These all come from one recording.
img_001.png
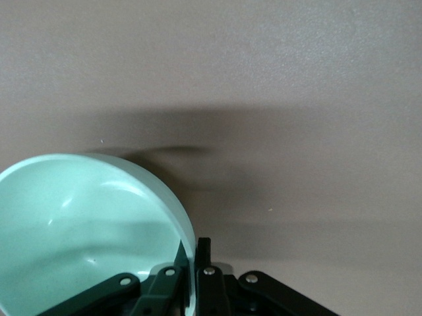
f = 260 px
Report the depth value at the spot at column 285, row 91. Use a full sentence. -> The picture puts the spot at column 285, row 91 at a depth of 14.7 centimeters.
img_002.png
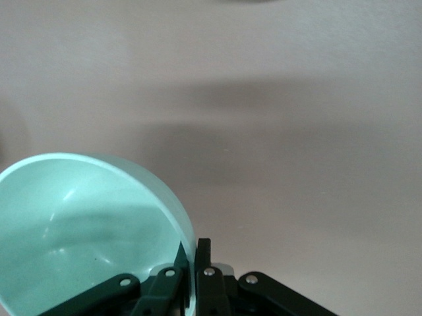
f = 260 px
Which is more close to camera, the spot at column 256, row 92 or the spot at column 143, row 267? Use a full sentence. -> From the camera's viewpoint, the closer of the spot at column 256, row 92 and the spot at column 143, row 267 is the spot at column 143, row 267.
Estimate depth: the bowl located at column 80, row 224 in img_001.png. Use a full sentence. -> The distance between the lens and the bowl located at column 80, row 224 in img_001.png is 18.0 centimeters.
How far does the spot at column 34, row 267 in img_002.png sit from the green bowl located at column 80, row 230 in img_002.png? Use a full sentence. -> The 3D distance between the green bowl located at column 80, row 230 in img_002.png and the spot at column 34, row 267 in img_002.png comes to 3.2 centimeters.
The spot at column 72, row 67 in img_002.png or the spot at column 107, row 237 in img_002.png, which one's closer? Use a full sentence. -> Comparing the spot at column 107, row 237 in img_002.png and the spot at column 72, row 67 in img_002.png, the smaller distance from the camera belongs to the spot at column 107, row 237 in img_002.png.
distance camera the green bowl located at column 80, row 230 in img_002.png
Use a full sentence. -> The camera depth at the green bowl located at column 80, row 230 in img_002.png is 17.5 centimeters.
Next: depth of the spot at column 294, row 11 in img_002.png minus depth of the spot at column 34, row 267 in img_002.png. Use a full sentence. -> How much farther the spot at column 294, row 11 in img_002.png is than the spot at column 34, row 267 in img_002.png from the camera: 7.9 centimeters.
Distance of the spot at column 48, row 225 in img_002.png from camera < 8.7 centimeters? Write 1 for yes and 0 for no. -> 0
